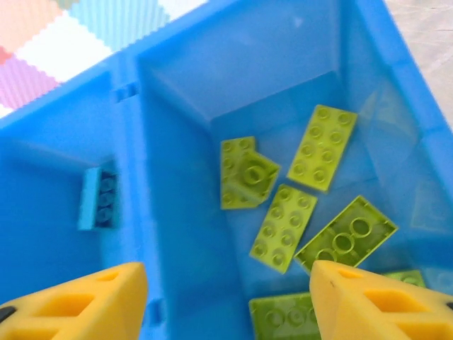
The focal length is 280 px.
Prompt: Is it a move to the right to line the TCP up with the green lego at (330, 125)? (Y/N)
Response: Y

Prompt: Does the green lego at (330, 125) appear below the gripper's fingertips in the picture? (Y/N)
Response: N.

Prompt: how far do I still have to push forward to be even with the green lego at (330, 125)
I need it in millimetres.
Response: 141 mm or so.

